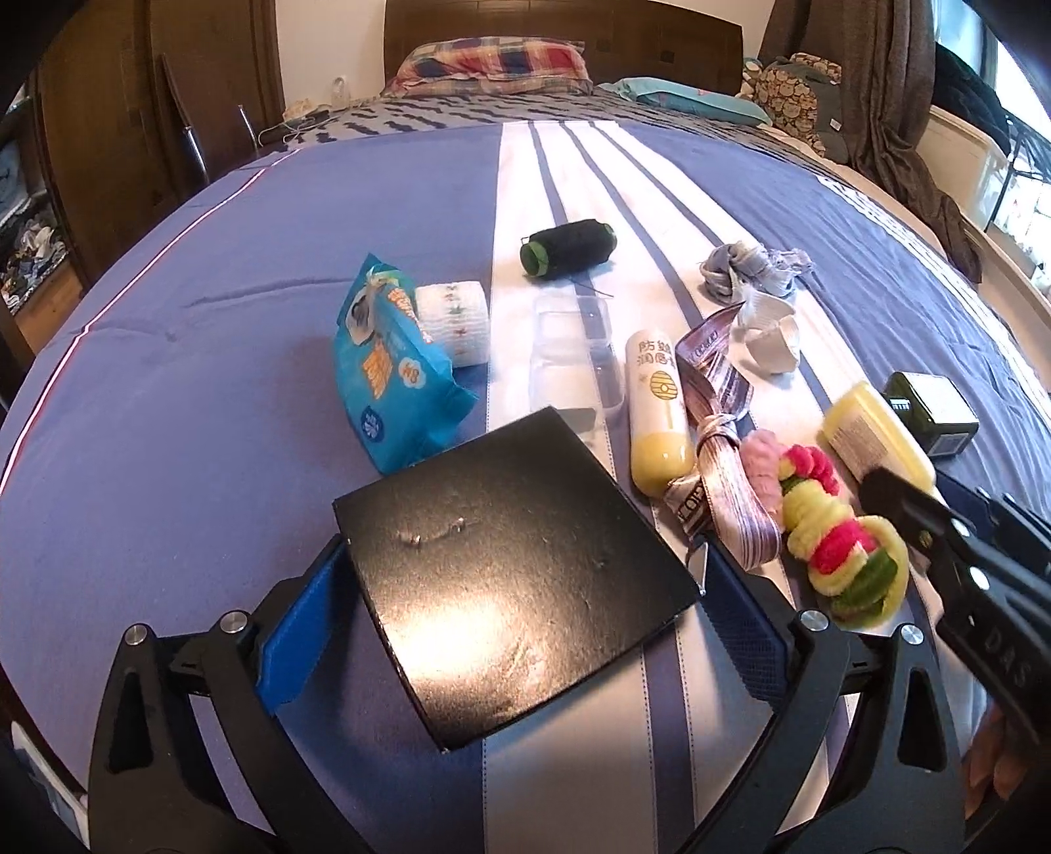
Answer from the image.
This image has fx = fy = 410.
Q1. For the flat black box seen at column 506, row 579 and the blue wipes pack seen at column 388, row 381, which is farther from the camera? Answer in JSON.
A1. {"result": "blue wipes pack"}

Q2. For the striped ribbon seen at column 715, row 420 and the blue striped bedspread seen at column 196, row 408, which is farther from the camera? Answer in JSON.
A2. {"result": "blue striped bedspread"}

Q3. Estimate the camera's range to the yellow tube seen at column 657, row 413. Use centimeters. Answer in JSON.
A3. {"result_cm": 12.4}

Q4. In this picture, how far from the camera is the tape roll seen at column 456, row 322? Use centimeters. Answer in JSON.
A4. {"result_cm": 13.7}

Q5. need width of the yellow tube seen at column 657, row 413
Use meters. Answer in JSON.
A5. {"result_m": 0.019}

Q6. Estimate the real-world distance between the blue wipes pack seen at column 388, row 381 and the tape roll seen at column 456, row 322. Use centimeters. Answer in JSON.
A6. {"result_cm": 3.4}

